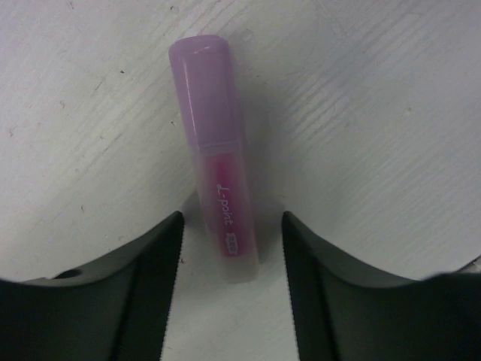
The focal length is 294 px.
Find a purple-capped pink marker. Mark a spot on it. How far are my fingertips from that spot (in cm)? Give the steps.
Where the fingertips would meet: pixel (228, 231), depth ≈ 14.8 cm
Purple-capped pink marker: pixel (218, 150), depth ≈ 12.7 cm
Ahead = object depth - fingertip depth = 12.7 - 14.8 = -2.1 cm
Right of the fingertips ≈ -0.3 cm
Down from the fingertips ≈ -3.8 cm
Straight-line distance = √(ahead² + right² + down²) = √((-2.1)² + (-0.3)² + (-3.8)²) = 4.4 cm
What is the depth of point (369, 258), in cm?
16.2
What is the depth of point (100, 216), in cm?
15.2
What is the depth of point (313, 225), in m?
0.154
